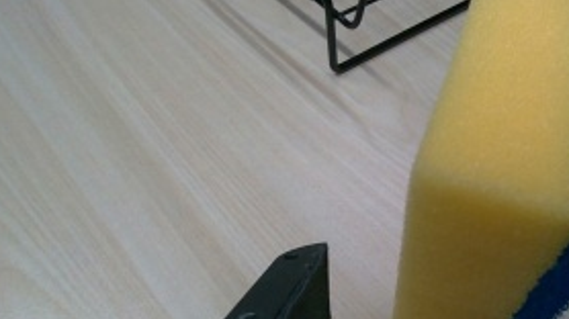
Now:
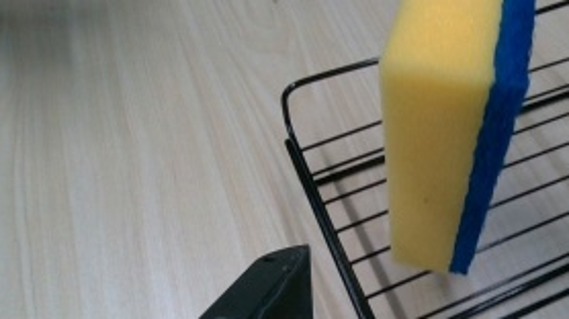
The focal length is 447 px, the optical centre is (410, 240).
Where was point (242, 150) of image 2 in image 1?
out of view
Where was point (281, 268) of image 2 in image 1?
on the gripper
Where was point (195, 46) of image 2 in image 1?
out of view
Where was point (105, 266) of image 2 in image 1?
[24, 60]
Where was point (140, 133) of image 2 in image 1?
out of view
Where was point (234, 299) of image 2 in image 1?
on the gripper
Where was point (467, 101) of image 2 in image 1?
moved
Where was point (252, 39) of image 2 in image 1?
out of view
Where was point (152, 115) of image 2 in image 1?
out of view
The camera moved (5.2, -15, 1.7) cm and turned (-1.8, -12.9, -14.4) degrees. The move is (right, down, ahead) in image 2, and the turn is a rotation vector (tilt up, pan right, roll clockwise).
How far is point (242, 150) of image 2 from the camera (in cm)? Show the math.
In image 1: out of view, so can't triangulate
Estimated depth ~ 27.1 cm
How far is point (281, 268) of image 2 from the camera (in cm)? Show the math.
In image 1: it moves with the camera, so can't triangulate
Estimated depth ~ 8.7 cm
